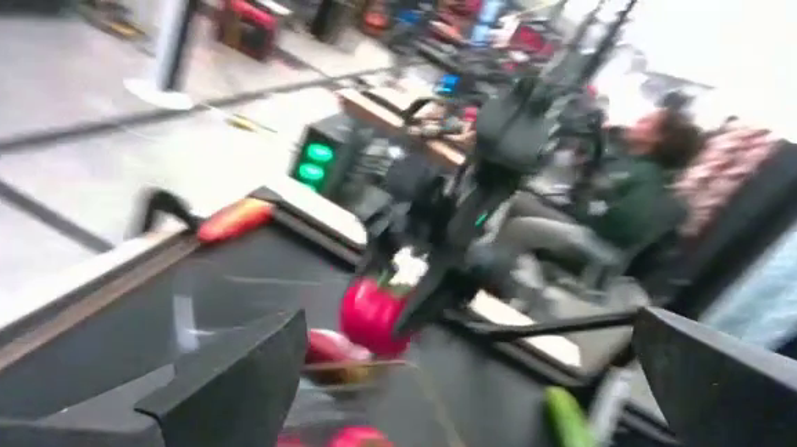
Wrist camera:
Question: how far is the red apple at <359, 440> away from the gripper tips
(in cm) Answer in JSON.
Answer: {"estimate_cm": 41.2}

